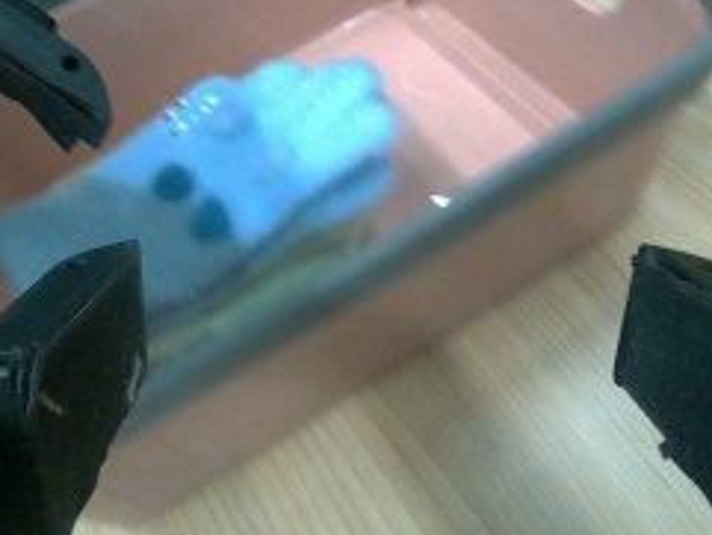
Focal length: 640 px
Looking at the light blue glove at (264, 152) and the point at (429, 140), what sits nearer the lens is the light blue glove at (264, 152).
Looking at the point at (196, 362) and the point at (592, 104), what sits nearer the lens is the point at (196, 362).
Looking at the point at (509, 453) and the point at (190, 4), what sits nearer the lens is the point at (509, 453).
Looking at the point at (122, 31) and the point at (485, 465), what sits nearer the lens is the point at (485, 465).
